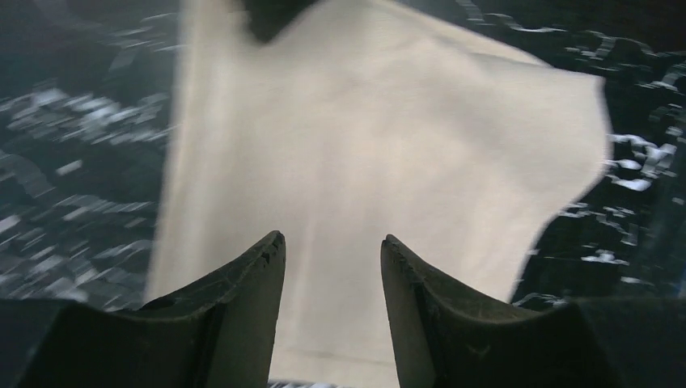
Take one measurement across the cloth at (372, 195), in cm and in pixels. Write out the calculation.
Real size: about 26.8 cm
Edges: (168, 166), (548, 220)
Size in the image = sqrt((548 - 168)^2 + (220 - 166)^2) = 384 px
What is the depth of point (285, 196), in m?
0.218
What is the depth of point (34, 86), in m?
0.176
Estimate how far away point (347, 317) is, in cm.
24.7
